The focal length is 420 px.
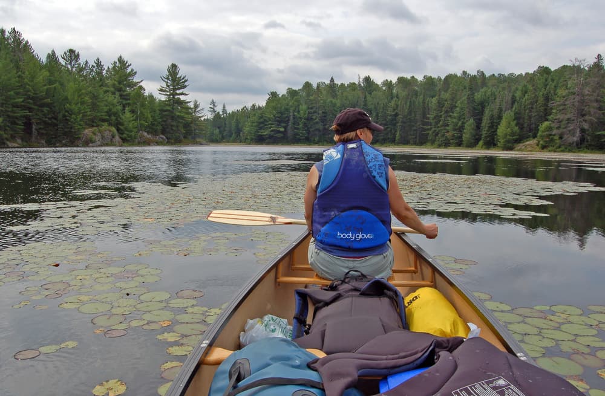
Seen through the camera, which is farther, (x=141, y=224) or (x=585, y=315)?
(x=141, y=224)

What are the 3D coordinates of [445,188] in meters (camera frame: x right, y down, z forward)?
(3.87, -0.26, 11.40)

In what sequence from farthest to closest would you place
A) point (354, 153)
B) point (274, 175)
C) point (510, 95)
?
point (510, 95) → point (274, 175) → point (354, 153)

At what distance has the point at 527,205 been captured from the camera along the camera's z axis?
28.9 ft

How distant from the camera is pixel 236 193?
32.6 ft

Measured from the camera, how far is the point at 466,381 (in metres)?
1.24

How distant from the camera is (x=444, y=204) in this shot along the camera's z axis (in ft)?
28.9

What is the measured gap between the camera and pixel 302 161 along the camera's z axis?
25.7 meters

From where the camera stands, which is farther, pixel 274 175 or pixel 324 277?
pixel 274 175

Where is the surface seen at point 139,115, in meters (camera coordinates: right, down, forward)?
(-25.48, -12.86, 65.88)

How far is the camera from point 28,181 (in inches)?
461

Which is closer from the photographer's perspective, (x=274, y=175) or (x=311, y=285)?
(x=311, y=285)

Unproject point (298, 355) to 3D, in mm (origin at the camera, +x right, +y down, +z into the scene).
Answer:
(-15, 585, 1562)

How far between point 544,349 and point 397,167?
17466mm

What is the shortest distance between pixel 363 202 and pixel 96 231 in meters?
4.71

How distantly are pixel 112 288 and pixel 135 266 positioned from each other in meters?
0.67

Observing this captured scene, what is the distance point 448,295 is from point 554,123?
181 feet

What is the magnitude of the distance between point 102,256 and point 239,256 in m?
1.54

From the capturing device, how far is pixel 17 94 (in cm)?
4378

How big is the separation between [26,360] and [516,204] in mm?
8991

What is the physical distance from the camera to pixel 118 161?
899 inches

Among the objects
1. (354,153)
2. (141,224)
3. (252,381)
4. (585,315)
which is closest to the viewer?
(252,381)

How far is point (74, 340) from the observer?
9.64 ft
